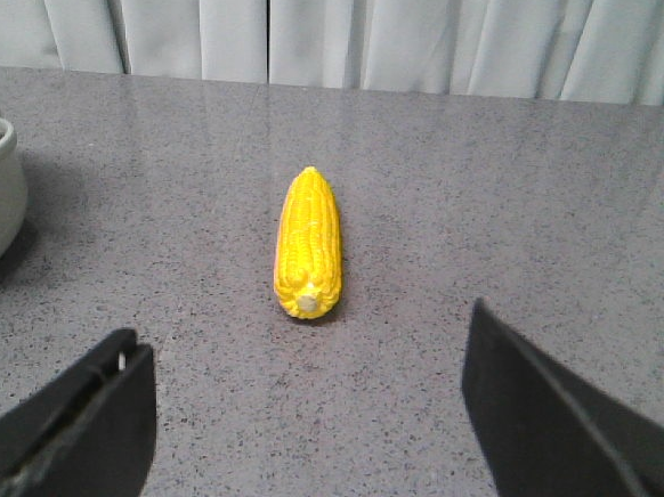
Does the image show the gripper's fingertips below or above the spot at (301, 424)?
above
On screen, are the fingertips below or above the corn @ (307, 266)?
below
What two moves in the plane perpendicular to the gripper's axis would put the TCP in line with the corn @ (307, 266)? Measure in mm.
right by 3 mm, down by 101 mm
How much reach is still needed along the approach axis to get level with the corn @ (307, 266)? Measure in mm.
250 mm
